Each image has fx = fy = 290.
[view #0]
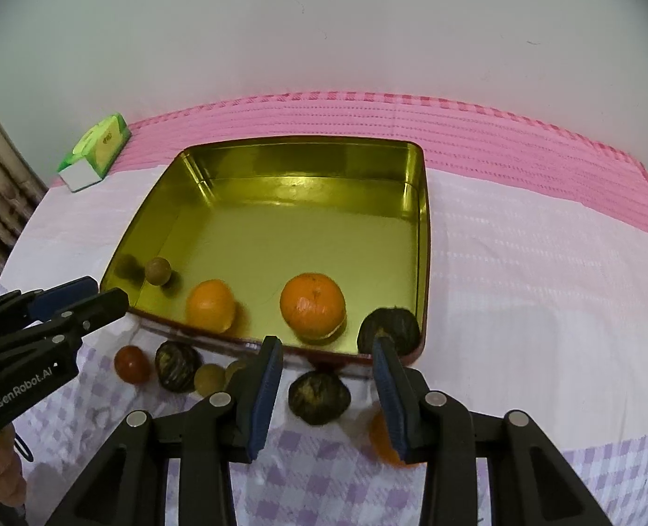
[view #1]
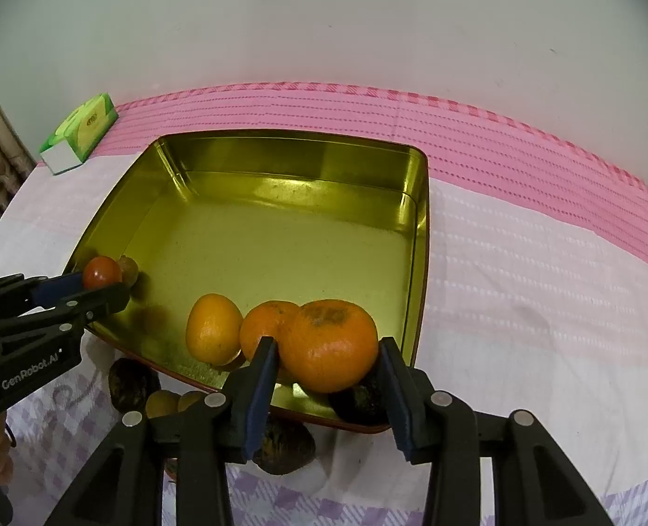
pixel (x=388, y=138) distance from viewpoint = 267 mm
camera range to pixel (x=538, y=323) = 161 mm
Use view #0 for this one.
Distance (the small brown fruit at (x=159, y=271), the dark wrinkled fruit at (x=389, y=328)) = 191 mm
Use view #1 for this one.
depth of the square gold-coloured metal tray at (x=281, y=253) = 202 mm
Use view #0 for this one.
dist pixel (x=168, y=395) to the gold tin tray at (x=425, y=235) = 218 mm
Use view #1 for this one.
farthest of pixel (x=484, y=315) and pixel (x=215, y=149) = pixel (x=215, y=149)
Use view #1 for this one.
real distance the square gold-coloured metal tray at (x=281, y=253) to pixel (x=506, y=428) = 173 mm
